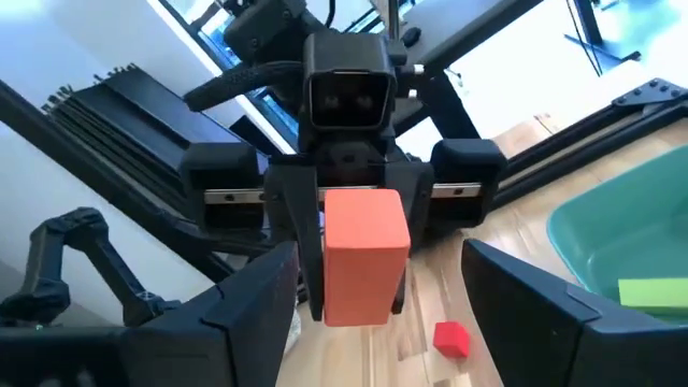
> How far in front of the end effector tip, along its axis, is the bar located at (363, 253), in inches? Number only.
0.7
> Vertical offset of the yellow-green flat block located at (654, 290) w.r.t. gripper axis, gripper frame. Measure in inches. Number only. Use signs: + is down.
+5.4
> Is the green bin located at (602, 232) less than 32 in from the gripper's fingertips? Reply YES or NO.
YES
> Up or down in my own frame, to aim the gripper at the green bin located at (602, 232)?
down
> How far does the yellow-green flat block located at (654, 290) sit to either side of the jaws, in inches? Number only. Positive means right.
+10.5
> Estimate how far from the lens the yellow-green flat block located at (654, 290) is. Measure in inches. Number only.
12.4
